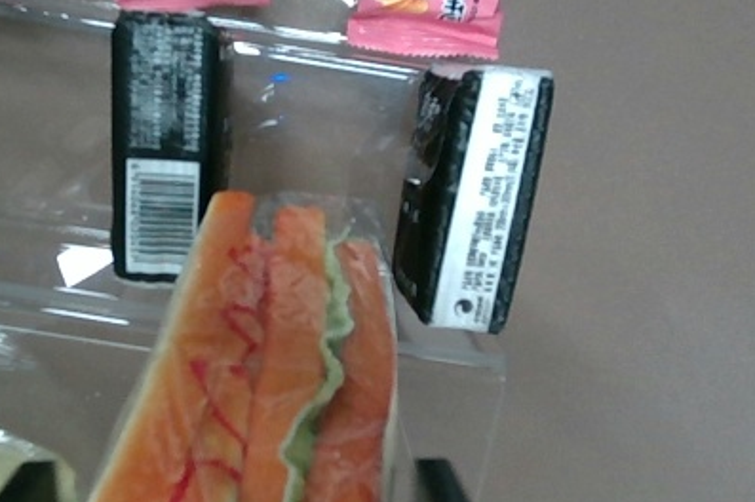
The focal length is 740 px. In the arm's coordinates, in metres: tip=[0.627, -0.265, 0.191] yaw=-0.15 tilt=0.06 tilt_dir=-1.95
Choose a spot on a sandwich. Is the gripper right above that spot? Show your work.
Sandwich: at (242, 474)
Spot straight below the gripper: (242, 476)
Error right in the image ≈ 0.003 m
Error up in the image ≈ 0.016 m
Image right, in the arm's axes = (cos(yaw), sin(yaw)) = (cos(-0.15), sin(-0.15)) = (0.989, -0.149)
Image up, in the arm's axes = (-sin(yaw), cos(yaw)) = (0.149, 0.989)
Move = error right × image right + error up × image up = 0.003 × (0.989, -0.149) + 0.016 × (0.149, 0.989) = (0.005, 0.015) m
Target = tip + move = (0.627, -0.265) + (0.005, 0.015) = (0.632, -0.250) m
Length of the move = √(0.005² + 0.015²) = 0.016 m
Lined up (within 0.02 m)? 0.016 < 0.02, so yes
